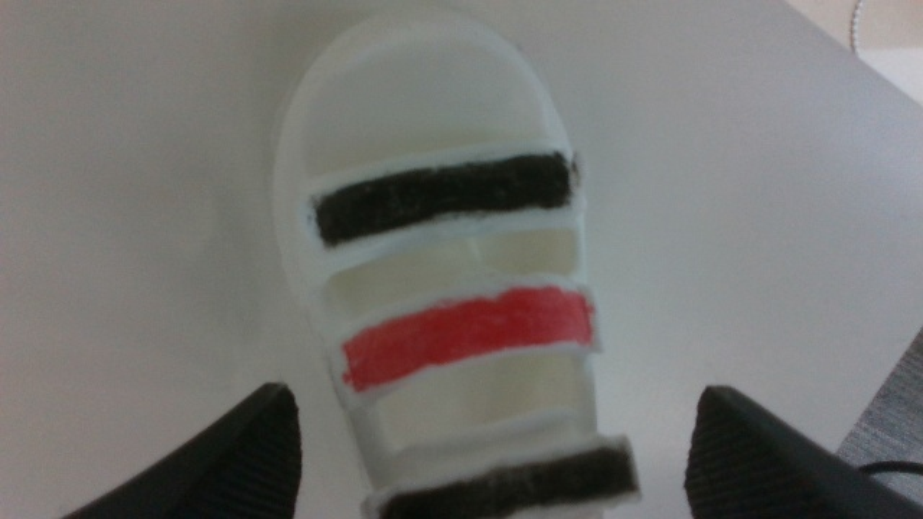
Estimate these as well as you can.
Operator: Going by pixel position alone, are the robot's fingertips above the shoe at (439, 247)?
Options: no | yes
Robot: no
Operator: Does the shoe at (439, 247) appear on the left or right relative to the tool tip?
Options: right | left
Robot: left
